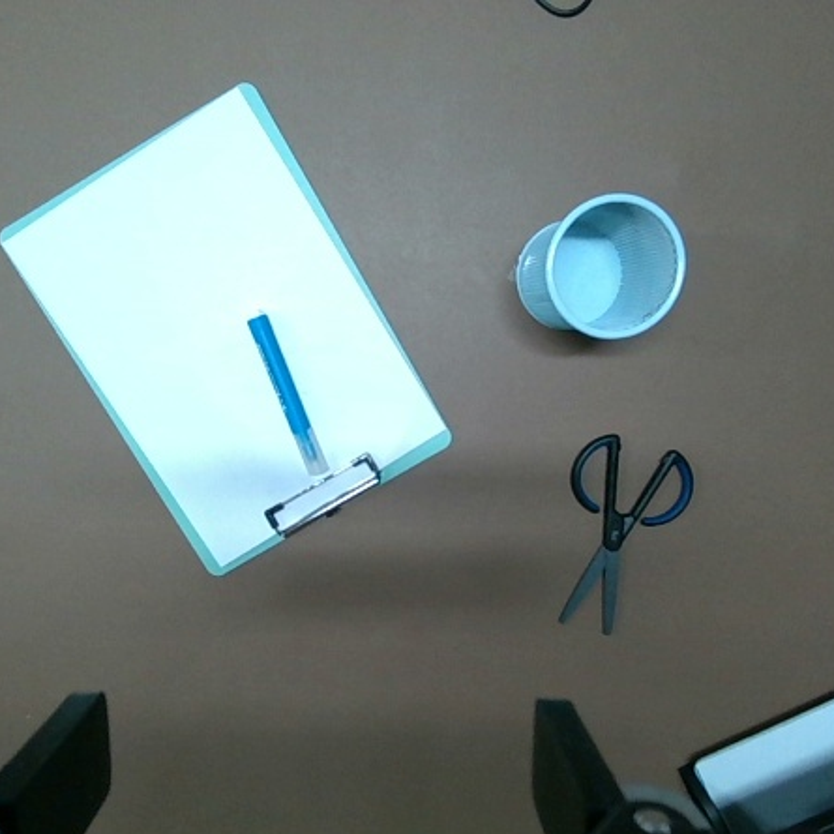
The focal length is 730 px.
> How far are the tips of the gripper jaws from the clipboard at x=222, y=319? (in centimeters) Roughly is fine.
43 cm
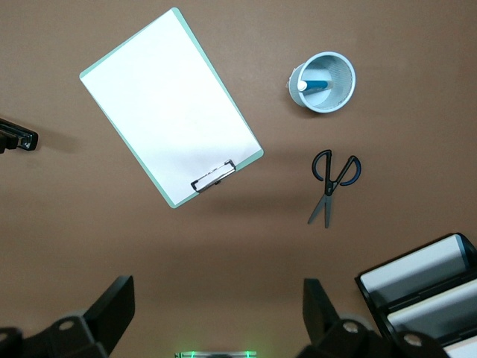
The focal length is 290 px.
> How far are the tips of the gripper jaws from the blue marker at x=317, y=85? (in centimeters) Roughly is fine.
40 cm
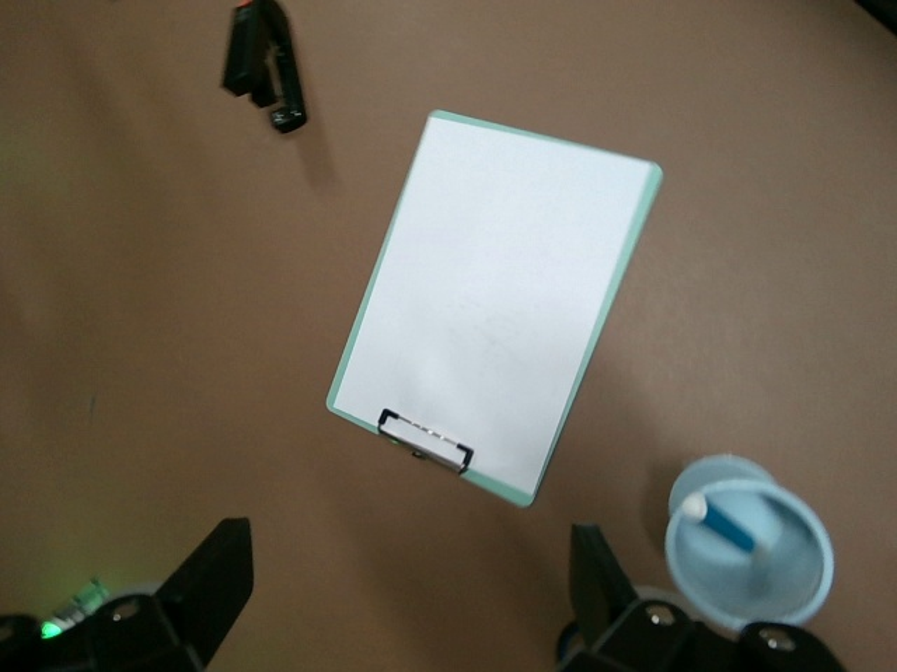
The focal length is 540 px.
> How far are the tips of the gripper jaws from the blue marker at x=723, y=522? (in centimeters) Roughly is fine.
31 cm
